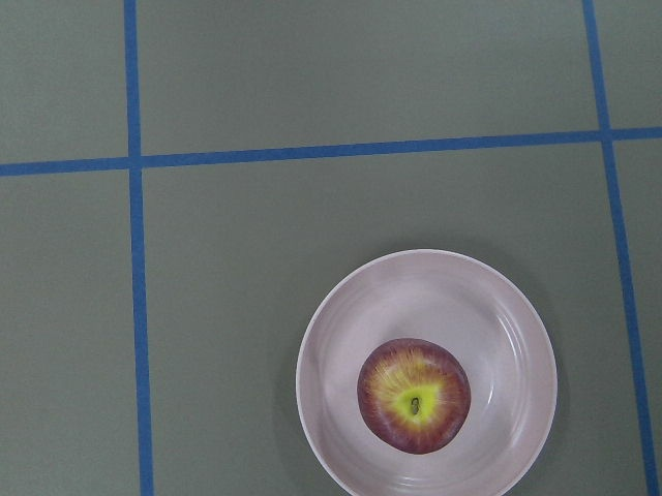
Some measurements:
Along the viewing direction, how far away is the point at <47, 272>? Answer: about 388 millimeters
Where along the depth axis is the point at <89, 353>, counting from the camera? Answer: about 383 millimeters
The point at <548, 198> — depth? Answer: about 414 millimeters
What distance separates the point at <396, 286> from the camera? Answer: about 392 millimeters
